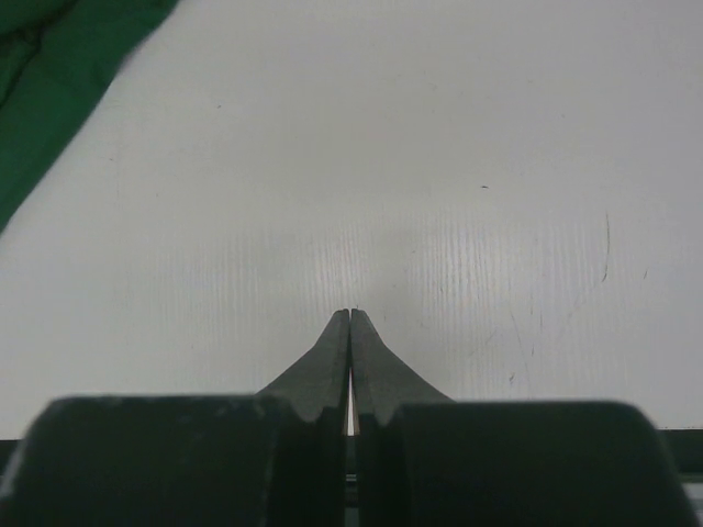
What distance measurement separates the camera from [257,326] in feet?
1.073

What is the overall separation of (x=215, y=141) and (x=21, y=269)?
0.193 metres

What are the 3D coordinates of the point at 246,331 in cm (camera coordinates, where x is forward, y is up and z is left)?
(32.8, -4.7, 8.1)

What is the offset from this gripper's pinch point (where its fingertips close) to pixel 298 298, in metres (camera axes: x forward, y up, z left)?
(0.175, -0.004, 0.040)

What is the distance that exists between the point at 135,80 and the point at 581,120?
0.341 meters

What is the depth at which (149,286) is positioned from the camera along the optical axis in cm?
33.6

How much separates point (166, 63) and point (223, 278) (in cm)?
17.6

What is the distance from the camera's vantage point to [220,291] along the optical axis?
330 millimetres

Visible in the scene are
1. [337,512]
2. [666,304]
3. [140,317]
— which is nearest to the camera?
[337,512]

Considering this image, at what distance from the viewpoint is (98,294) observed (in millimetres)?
340

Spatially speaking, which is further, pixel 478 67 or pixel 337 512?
pixel 478 67

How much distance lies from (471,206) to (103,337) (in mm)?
304

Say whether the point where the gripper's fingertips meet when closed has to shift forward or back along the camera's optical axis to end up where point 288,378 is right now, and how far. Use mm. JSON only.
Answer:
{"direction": "back", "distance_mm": 61}

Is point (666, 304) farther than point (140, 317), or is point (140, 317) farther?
point (140, 317)

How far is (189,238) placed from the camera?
333 mm

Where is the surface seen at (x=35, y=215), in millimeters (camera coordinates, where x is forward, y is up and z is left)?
(346, 44, 259)

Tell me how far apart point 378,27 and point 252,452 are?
0.349 meters

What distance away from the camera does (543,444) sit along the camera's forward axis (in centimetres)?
3.1

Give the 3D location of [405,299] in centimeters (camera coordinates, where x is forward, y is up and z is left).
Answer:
(31.6, -2.2, -3.9)

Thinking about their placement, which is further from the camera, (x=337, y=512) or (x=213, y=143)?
(x=213, y=143)

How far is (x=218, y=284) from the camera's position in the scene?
33.1 cm

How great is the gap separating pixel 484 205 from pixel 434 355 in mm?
115

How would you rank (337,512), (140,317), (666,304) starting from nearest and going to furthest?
(337,512)
(666,304)
(140,317)

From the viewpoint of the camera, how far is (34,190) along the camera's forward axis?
346mm

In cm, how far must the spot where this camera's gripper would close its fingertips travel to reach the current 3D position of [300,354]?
18.4

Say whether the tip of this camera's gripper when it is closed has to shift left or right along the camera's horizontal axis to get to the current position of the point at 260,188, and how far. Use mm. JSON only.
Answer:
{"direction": "left", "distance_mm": 69}

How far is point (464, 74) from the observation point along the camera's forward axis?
1.028 feet
